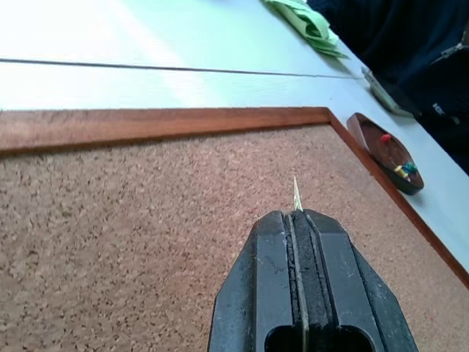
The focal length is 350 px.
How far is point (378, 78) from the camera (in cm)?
55.2
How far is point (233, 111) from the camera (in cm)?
22.5
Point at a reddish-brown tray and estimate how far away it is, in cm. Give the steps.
Location: (387, 151)
Opposite edges: (355, 114), (420, 189)
Apparent size = √((420 - 355)² + (189 - 114)²) = 99 px
True size ≈ 10.5 cm
Depth = focal length × true size / apparent size = 350 × 10.5 / 99 = 37.1 cm
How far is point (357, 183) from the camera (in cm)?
27.9
